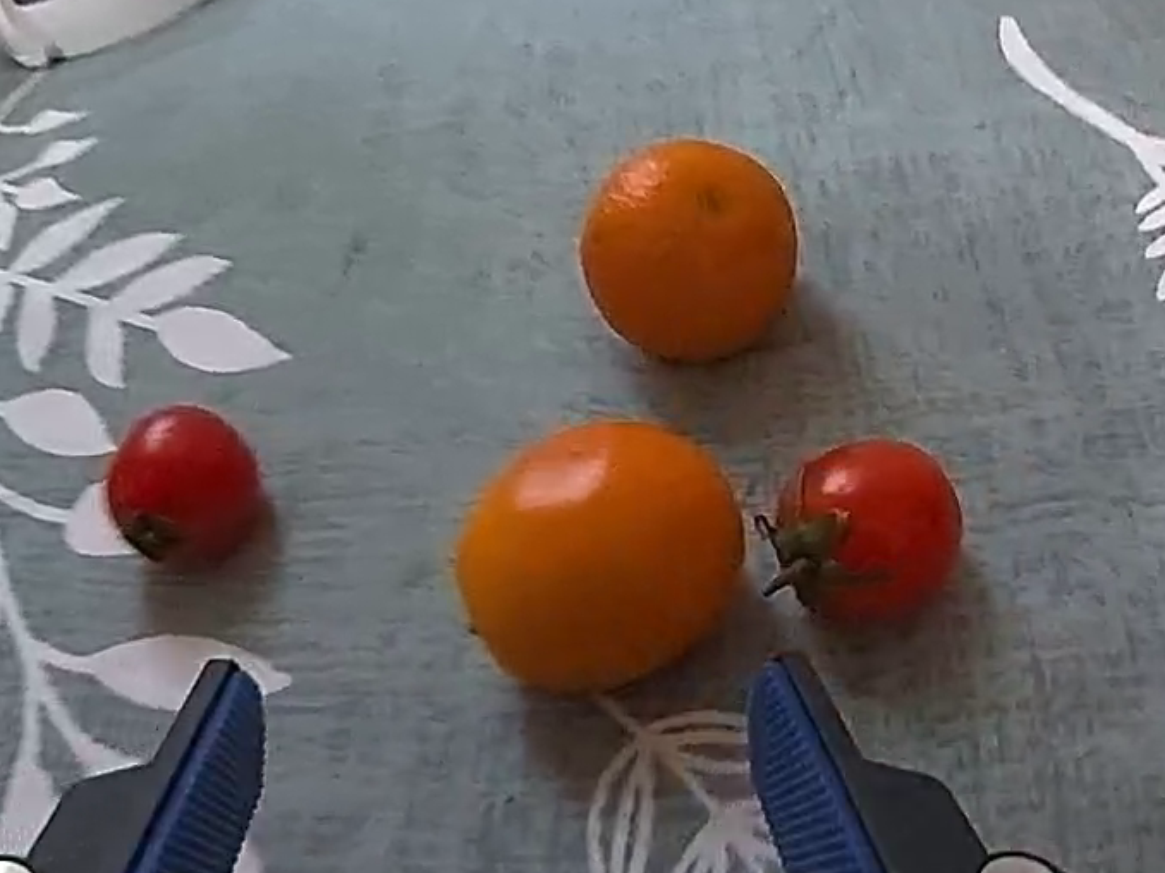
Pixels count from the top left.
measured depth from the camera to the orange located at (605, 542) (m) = 0.14
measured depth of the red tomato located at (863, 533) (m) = 0.14
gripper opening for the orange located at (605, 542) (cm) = 4
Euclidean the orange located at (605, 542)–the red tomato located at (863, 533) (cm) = 4
